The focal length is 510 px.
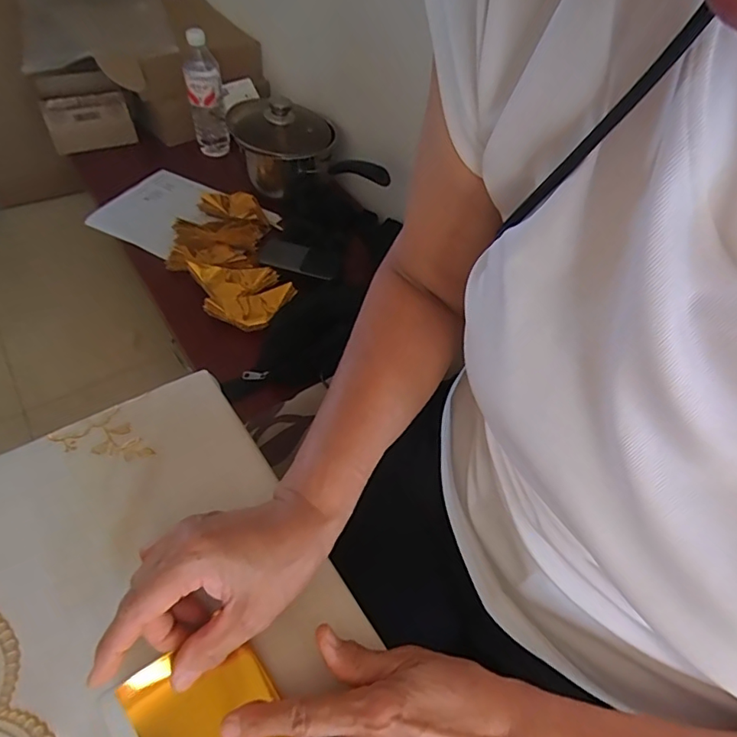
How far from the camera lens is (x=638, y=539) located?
0.215 m

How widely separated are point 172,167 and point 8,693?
100.5cm

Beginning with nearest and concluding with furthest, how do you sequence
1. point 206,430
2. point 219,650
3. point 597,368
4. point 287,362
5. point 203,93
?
point 597,368, point 219,650, point 206,430, point 287,362, point 203,93

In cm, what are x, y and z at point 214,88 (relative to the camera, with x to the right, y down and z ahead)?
(-28.2, -51.4, 94.3)

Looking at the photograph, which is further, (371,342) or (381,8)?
(381,8)

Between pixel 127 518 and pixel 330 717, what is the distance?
0.639 ft

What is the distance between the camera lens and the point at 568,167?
211 millimetres

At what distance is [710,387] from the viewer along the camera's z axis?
184mm

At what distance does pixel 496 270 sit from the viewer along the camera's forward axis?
0.266m

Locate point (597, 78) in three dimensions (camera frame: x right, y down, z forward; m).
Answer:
(0.086, -0.109, 0.193)

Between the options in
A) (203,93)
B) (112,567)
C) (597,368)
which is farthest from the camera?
(203,93)

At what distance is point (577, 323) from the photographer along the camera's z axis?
0.762 ft

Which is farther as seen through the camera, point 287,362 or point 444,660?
point 287,362

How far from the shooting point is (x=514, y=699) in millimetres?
287

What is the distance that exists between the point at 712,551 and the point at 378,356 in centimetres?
24.0

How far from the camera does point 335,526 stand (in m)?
0.338

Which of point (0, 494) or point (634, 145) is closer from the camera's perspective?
point (634, 145)

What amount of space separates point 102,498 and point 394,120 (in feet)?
3.001

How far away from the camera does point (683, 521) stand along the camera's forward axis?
0.656ft

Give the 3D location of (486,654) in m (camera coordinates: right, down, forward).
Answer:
(0.091, 0.221, 0.398)

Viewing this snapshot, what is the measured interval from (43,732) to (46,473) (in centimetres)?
17.0

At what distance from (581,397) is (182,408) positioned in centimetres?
33.1

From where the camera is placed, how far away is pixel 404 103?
1038mm
